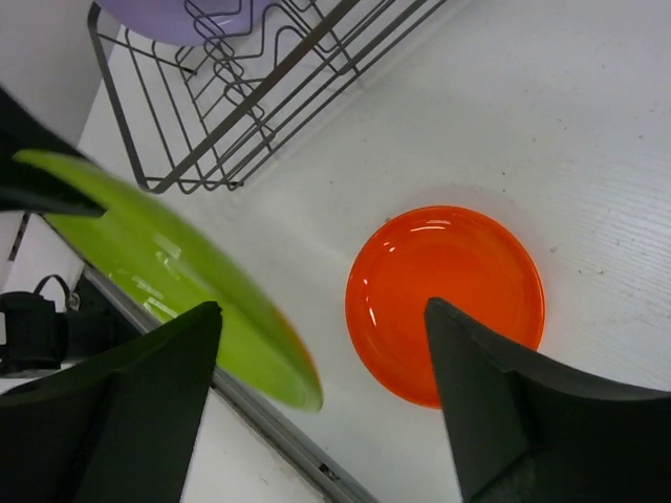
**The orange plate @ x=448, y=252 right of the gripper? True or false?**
True

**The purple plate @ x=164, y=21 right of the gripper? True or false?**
False

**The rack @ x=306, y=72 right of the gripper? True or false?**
False

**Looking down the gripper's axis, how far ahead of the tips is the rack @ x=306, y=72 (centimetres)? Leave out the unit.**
31.8

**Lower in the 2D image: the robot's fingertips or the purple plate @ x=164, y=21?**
The robot's fingertips

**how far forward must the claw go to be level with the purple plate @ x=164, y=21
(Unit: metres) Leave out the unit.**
0.365

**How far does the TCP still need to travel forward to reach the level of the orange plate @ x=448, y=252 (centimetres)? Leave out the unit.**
12.3

